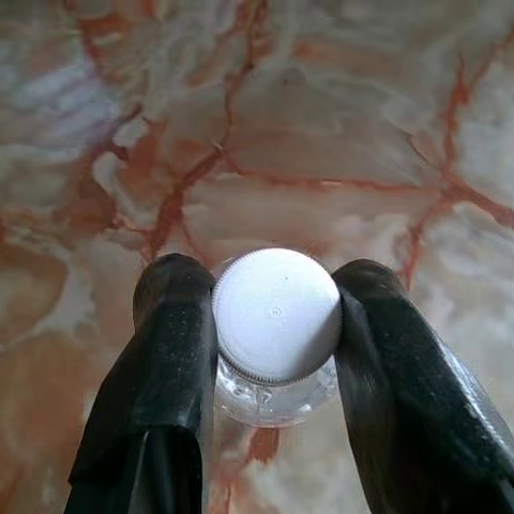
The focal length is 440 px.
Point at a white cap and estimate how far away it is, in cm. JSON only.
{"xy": [276, 299], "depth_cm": 8.9}
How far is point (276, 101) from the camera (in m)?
0.311
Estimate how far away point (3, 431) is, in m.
0.241
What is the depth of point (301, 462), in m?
0.214
